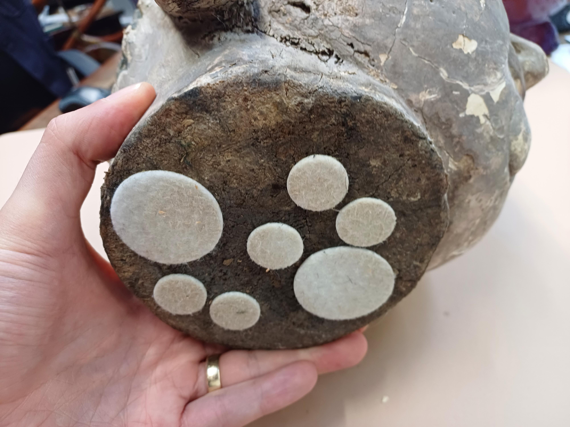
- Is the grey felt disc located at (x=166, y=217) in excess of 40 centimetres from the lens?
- no
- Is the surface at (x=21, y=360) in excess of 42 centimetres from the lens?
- no
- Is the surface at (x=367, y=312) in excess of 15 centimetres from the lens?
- yes
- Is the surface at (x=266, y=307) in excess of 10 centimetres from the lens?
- yes
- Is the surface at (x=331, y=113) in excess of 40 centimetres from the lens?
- no
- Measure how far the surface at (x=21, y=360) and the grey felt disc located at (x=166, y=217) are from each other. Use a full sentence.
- The vector from the surface at (x=21, y=360) to the grey felt disc located at (x=166, y=217) has a length of 8.8 centimetres.
